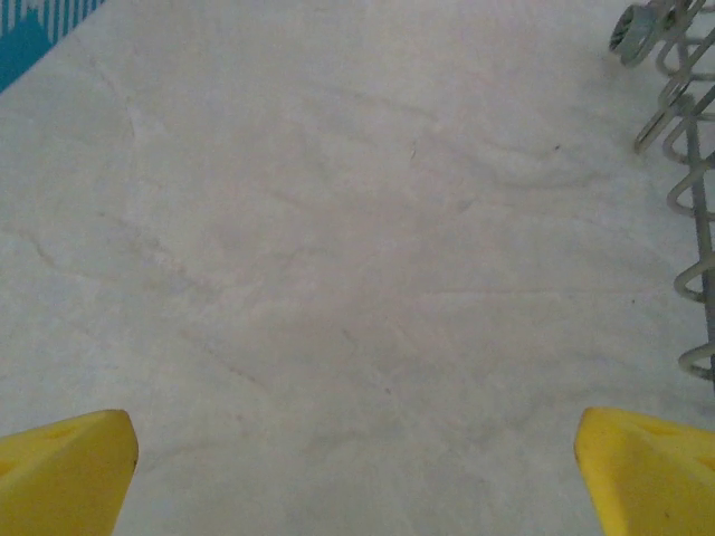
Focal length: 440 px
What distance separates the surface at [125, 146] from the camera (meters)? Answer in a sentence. The distance from the camera to the surface at [125, 146] is 0.225 meters.
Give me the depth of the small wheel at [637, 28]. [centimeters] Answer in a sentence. Looking through the camera, the small wheel at [637, 28] is about 24.5 centimeters away.
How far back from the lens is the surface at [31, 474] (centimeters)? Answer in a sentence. The surface at [31, 474] has a depth from the camera of 6.6 centimeters.
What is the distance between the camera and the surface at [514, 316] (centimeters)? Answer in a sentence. Relative to the camera, the surface at [514, 316] sits at a depth of 18.5 centimeters.
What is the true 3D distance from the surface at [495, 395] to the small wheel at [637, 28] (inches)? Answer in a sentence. A straight line from the surface at [495, 395] to the small wheel at [637, 28] would be 8.9 inches long.
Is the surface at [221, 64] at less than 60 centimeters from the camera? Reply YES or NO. YES
